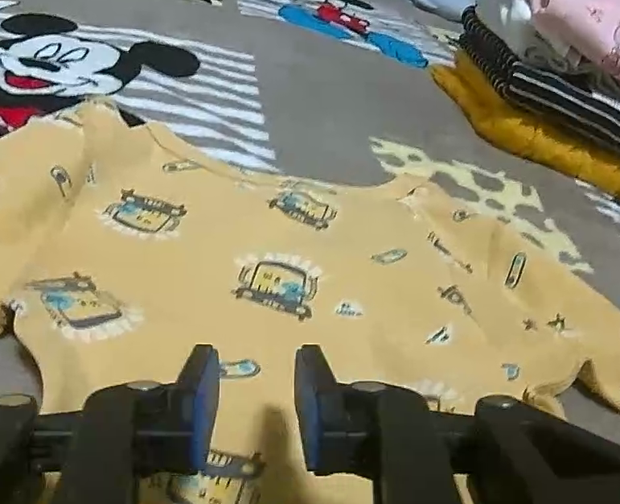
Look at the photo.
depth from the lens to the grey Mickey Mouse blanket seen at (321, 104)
Approximately 43.8 centimetres.
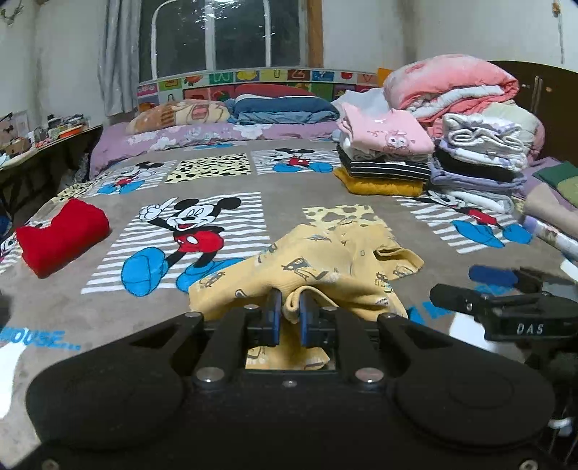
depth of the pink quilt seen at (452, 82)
Approximately 80.4 centimetres.
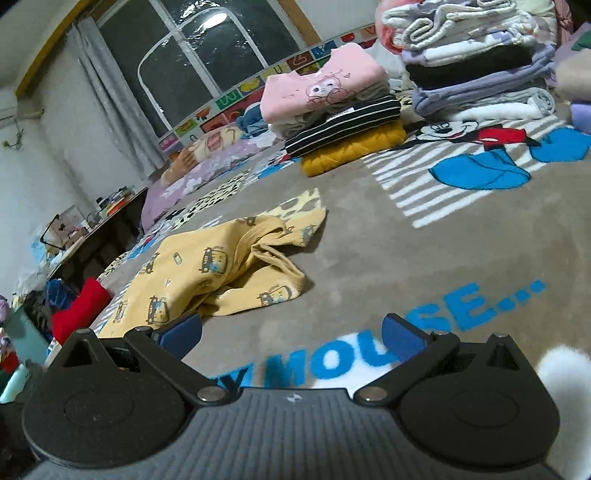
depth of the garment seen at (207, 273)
Approximately 25.3 centimetres.
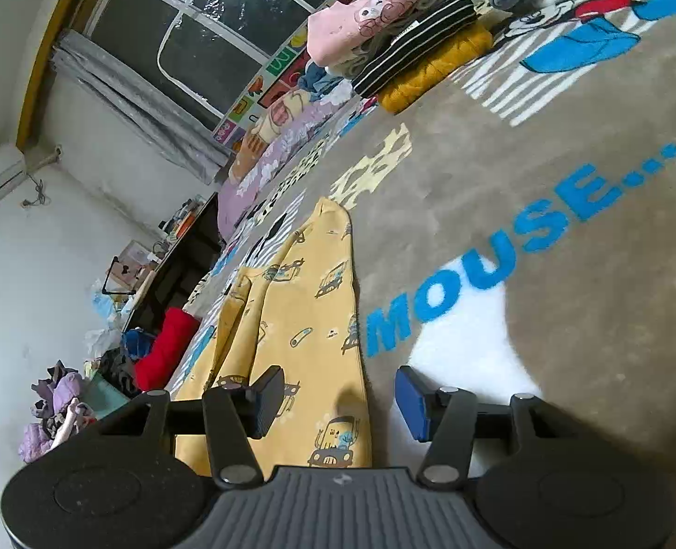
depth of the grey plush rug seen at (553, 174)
Approximately 13.9 centimetres.
